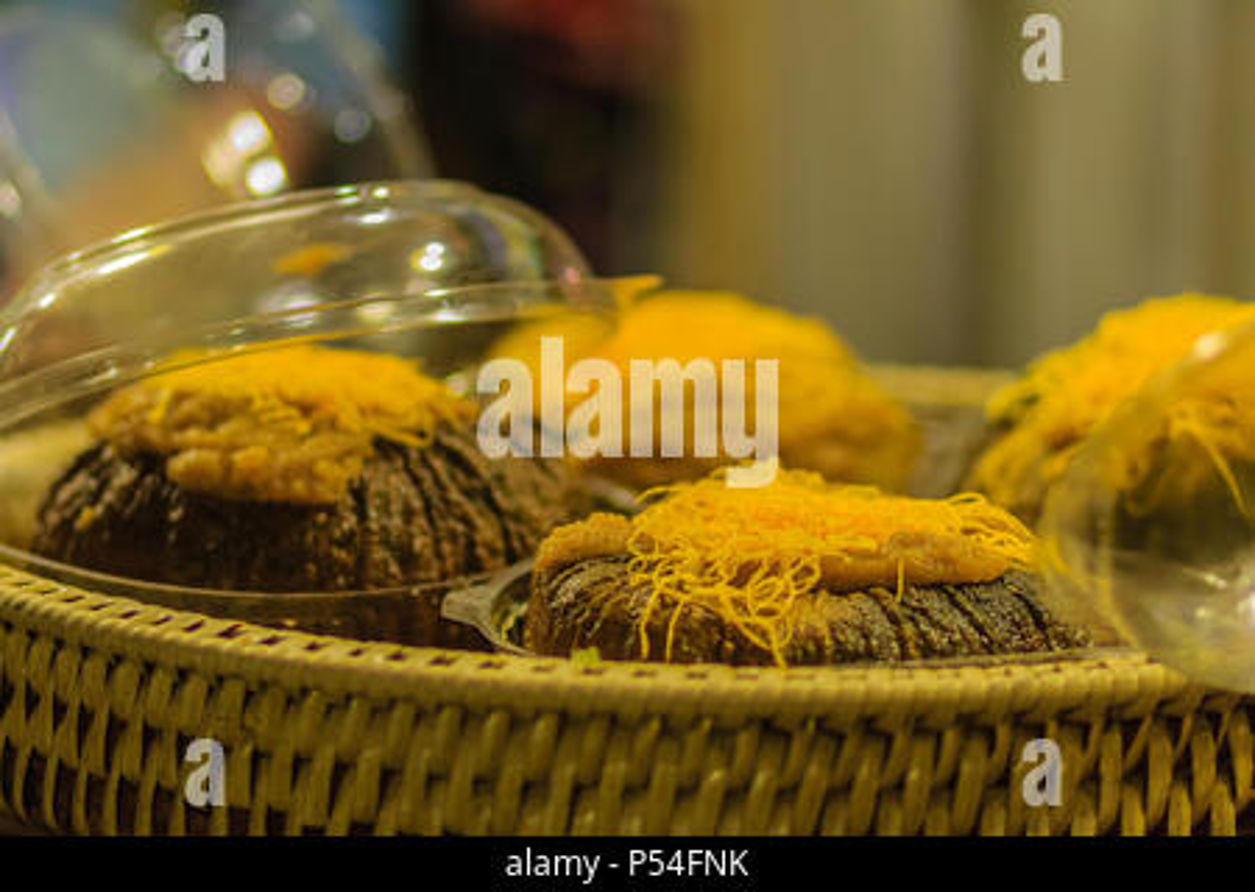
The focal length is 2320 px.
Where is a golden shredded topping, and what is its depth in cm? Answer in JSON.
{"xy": [790, 550], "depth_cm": 49.4}
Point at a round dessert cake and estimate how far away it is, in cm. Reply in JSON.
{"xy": [793, 578], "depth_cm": 49.1}
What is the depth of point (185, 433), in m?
0.583
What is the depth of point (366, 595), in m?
0.566
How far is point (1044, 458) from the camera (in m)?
0.623
